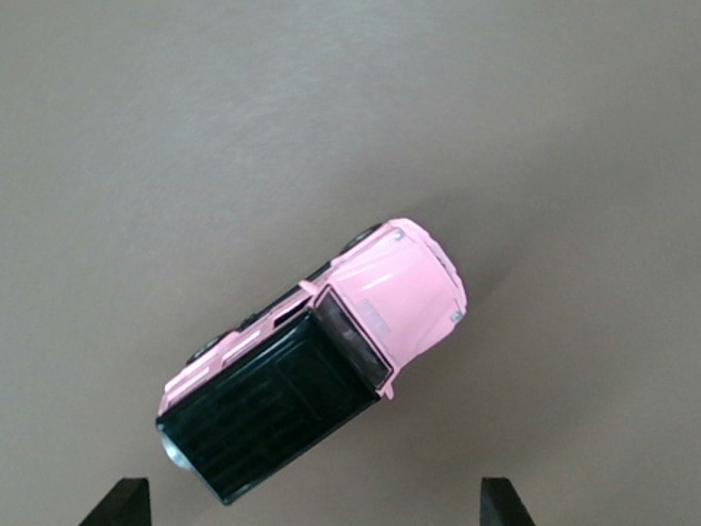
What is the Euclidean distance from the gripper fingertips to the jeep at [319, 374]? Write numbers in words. Five centimetres
